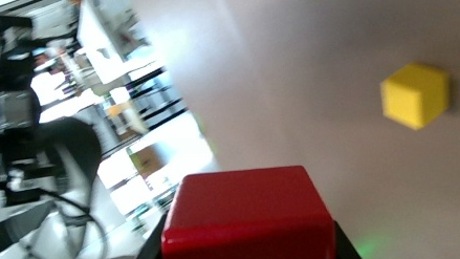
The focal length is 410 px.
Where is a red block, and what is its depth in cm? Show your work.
Pixel: (250, 235)
Opposite edges: (163, 253), (334, 253)
Size in pixels = 334 − 163 = 171 px
Real size ≈ 5.1 cm
Distance = focal length × real size / size in pixels = 410 × 5.1 / 171 = 12.2 cm
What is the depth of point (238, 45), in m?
0.860
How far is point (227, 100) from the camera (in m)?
1.085
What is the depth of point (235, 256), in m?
0.121
